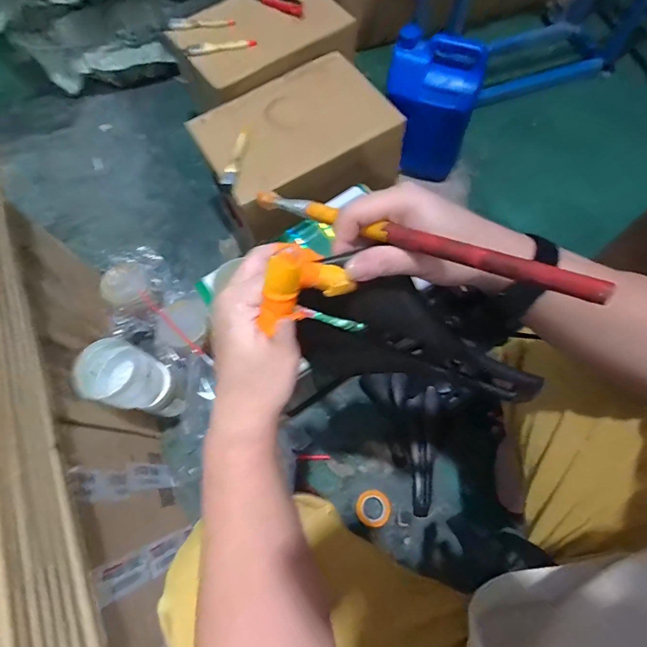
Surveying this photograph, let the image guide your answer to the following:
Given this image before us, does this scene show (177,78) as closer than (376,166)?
No

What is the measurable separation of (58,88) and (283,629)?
149.3 centimetres

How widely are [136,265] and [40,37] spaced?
0.815 m

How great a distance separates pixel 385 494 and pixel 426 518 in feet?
0.268

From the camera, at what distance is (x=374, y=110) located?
2.367ft

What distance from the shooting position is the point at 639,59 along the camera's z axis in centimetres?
134.6

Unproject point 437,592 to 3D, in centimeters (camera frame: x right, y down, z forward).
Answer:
(12.1, 28.5, 39.8)

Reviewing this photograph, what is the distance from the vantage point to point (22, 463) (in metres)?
0.406

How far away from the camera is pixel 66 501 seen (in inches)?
16.68

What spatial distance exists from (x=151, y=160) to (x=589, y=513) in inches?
45.69

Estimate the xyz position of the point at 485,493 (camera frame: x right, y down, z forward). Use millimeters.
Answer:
(301, 315, 702)

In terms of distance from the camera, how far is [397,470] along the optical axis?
2.392 feet

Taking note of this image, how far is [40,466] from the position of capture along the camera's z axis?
419 mm

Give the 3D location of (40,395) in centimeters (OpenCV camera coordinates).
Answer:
(-34.8, 8.8, 46.4)

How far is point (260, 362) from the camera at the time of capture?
0.725 ft

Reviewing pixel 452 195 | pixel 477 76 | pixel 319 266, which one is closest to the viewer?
pixel 319 266

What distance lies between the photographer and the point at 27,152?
1094 millimetres

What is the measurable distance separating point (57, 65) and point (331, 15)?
83.6 cm

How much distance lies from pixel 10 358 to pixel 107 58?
1.007 metres

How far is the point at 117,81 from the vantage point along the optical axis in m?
1.095

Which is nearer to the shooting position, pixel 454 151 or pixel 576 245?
pixel 454 151

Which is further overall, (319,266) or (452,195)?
(452,195)

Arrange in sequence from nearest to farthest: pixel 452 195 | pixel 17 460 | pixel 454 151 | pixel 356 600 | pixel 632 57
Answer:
pixel 356 600 < pixel 17 460 < pixel 454 151 < pixel 452 195 < pixel 632 57
